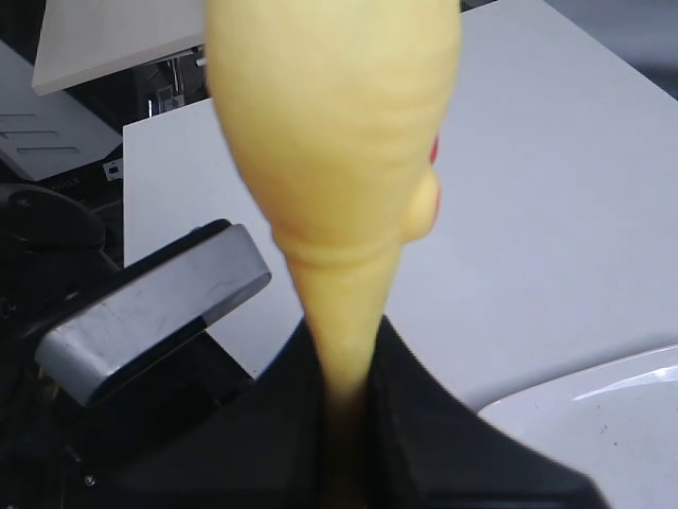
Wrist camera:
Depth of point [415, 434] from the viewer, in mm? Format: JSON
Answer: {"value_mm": 68}
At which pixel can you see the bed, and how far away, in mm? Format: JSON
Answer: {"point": null, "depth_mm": null}
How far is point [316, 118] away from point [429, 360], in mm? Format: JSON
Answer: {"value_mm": 436}
